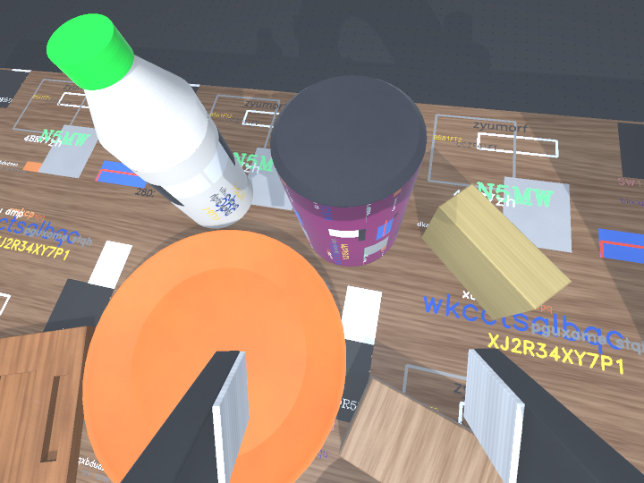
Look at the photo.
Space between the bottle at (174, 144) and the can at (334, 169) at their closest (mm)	48 millimeters
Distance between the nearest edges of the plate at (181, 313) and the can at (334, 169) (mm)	10 millimeters
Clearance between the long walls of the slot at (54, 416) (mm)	11 millimeters
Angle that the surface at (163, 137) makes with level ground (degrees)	61°
